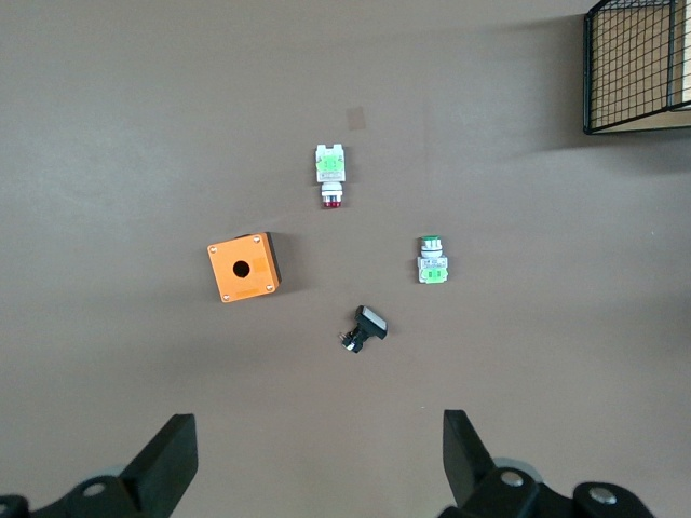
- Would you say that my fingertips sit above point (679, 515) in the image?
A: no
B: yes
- B
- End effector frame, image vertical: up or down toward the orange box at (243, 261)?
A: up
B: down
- A
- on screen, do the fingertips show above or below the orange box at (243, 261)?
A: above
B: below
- B
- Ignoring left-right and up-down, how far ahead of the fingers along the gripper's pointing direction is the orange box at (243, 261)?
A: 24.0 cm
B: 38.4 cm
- B
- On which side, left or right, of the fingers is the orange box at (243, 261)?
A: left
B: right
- A
